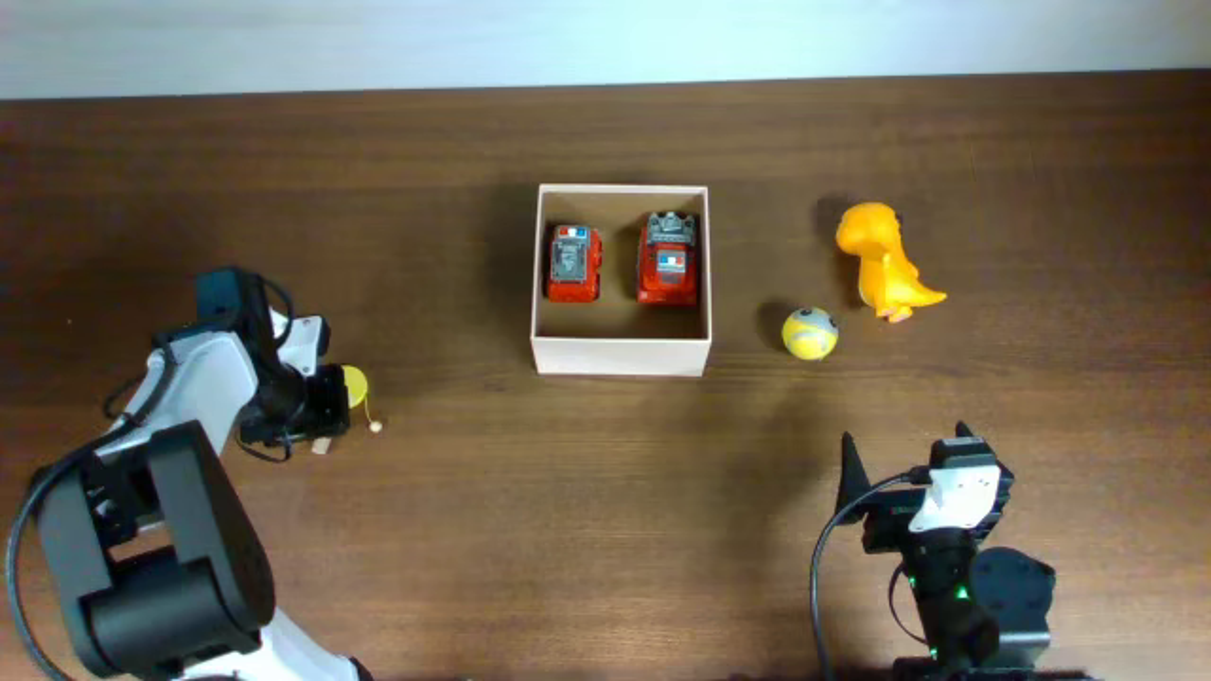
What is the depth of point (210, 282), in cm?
75.5
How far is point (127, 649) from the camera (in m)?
0.469
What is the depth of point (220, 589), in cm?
47.1
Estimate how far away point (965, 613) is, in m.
0.609
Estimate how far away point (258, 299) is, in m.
0.780
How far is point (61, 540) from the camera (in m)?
0.466
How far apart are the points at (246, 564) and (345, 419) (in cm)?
35.1
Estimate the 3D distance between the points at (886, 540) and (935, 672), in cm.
11.8
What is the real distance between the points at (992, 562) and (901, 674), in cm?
17.0
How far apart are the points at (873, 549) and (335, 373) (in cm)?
52.7
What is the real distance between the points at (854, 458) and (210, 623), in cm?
51.3
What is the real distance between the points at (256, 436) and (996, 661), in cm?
66.7
